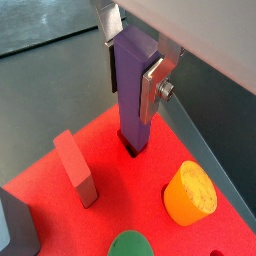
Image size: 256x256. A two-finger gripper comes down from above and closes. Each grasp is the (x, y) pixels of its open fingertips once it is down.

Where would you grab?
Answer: [[160, 179], [209, 223]]

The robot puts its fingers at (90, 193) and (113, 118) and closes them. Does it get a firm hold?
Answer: No

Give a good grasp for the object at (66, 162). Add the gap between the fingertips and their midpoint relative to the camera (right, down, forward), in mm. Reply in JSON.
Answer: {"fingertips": [[60, 189], [95, 160]], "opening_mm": 39, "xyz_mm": [-46, 34, 153]}

